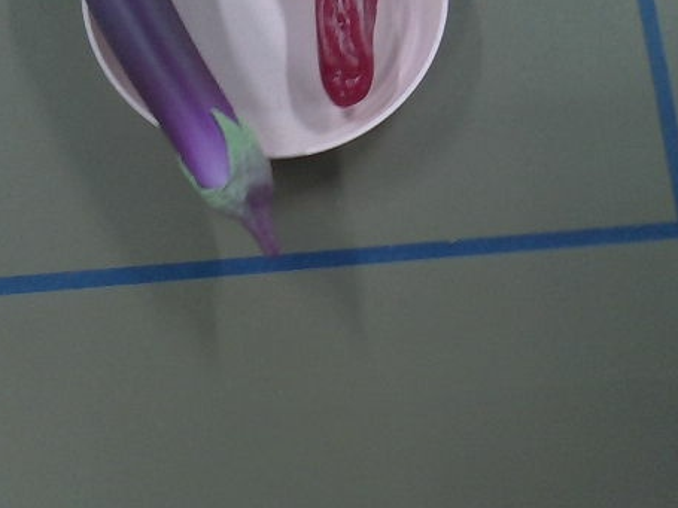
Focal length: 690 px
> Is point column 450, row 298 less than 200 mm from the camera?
nope
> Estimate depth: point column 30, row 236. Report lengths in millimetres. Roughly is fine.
374
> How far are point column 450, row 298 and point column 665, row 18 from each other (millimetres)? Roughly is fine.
212
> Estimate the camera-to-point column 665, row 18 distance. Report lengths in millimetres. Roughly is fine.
426
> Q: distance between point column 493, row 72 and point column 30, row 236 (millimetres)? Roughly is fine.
278
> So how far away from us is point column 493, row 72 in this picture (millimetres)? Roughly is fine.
411
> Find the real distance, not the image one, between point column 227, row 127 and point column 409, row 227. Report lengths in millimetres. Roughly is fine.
121
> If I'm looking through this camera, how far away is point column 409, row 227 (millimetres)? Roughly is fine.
390
